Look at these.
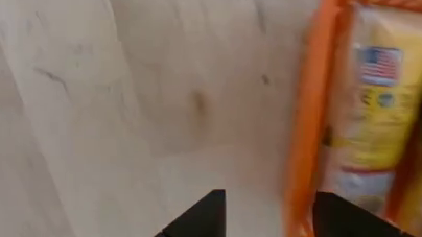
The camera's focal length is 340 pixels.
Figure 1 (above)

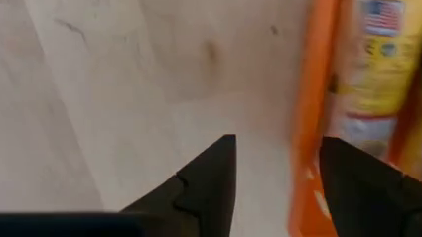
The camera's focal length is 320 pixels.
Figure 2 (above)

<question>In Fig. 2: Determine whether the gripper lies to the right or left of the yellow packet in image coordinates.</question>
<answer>left</answer>
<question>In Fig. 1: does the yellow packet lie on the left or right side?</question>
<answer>right</answer>
